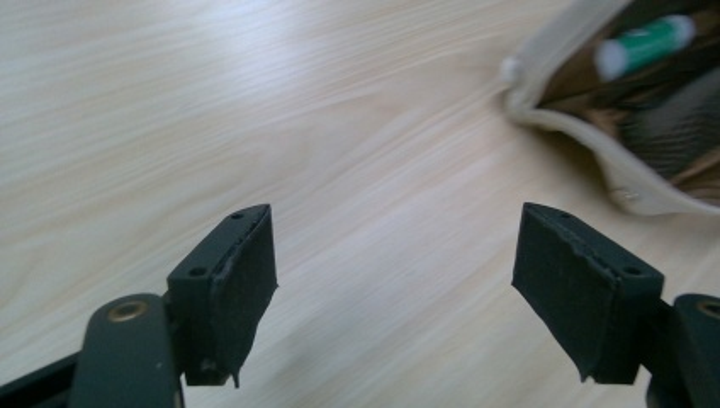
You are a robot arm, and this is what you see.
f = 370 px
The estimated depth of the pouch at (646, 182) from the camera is 16 cm.
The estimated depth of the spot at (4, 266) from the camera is 15 cm.
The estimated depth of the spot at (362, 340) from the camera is 15 cm.
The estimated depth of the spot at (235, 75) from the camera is 22 cm.
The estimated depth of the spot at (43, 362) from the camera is 13 cm.
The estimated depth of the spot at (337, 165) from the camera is 19 cm.
